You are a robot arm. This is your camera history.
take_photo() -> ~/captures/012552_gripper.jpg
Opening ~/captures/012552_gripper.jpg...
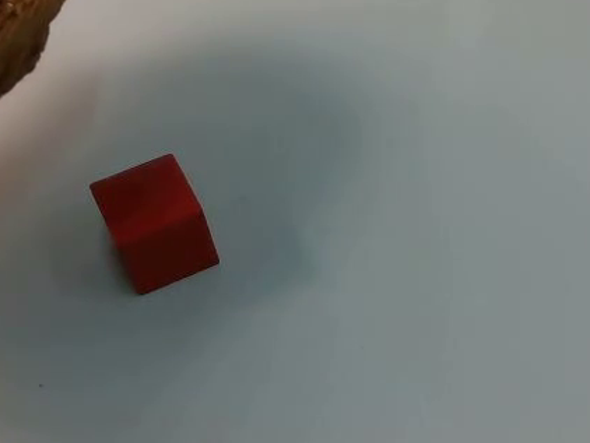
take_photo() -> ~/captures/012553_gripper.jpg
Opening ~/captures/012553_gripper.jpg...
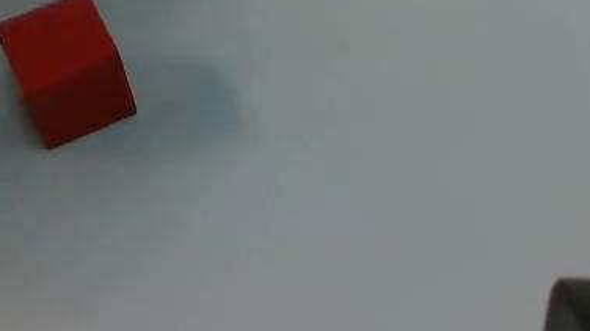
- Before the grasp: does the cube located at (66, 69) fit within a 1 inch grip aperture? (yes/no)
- No
